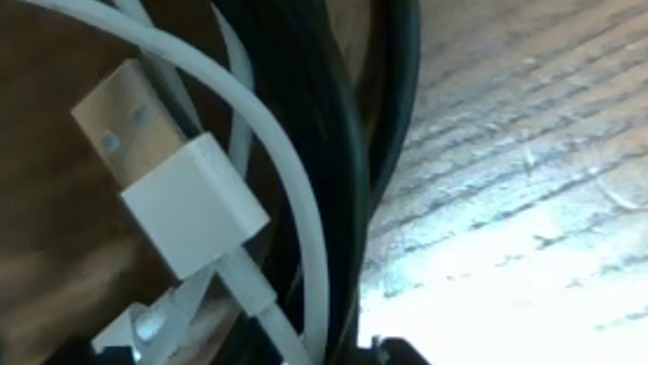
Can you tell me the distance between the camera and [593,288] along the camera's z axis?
0.402 feet

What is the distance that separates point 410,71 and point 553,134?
2.4cm

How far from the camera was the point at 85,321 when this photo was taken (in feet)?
0.386

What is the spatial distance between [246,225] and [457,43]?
41 millimetres

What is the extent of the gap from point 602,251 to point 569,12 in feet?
0.121

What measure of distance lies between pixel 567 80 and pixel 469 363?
47mm

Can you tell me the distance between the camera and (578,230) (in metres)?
0.119

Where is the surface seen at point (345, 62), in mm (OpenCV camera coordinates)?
(3, -16, 100)

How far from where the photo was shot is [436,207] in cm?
11.6

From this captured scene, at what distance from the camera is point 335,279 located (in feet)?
0.352

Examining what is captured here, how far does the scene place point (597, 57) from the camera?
0.110m

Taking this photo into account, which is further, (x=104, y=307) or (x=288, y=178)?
(x=104, y=307)

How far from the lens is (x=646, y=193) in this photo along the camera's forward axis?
0.118m

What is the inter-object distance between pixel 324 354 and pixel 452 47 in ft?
0.150

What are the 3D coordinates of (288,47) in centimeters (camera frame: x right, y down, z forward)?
(-0.5, -1.7, 9.7)

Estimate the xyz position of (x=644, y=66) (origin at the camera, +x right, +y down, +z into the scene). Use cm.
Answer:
(4.4, -1.6, 11.1)

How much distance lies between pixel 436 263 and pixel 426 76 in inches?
1.14

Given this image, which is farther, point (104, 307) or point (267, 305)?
point (104, 307)

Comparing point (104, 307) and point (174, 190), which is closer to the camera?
point (174, 190)

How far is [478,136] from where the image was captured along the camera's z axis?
4.43 inches

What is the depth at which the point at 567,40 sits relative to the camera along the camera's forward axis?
0.357ft
